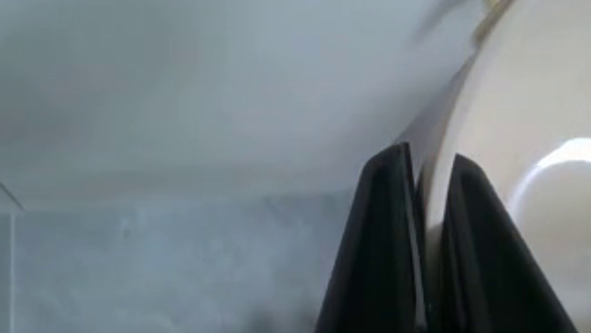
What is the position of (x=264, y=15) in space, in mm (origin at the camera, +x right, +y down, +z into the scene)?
(-16, -84, 345)

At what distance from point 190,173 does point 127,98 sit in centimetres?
22.3

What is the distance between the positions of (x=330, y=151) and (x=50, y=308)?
1.423 feet

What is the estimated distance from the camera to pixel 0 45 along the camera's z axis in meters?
0.34

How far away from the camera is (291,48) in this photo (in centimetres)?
39.1

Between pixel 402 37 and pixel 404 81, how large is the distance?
0.09m

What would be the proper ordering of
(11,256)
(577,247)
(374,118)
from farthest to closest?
(11,256)
(374,118)
(577,247)

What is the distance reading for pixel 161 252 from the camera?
2.804ft

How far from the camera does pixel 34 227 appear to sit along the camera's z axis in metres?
0.83

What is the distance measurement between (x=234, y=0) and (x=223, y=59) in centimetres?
7.0

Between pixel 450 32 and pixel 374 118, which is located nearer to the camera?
pixel 450 32

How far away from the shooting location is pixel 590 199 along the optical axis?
0.15 meters

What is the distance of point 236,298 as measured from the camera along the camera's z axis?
0.86 meters

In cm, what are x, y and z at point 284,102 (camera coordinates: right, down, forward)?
(-0.7, -5.1, 48.2)

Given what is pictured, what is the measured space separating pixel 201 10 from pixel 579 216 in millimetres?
240

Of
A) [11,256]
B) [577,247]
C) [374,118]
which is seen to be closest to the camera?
[577,247]

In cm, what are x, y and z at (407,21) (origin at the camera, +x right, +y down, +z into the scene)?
(7.1, -9.1, 37.5)

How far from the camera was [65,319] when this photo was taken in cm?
80.8

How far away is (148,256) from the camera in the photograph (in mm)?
850

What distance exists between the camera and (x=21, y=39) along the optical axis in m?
0.34

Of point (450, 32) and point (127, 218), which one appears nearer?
point (450, 32)

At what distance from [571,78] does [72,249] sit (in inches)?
31.30

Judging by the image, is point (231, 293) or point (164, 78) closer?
point (164, 78)
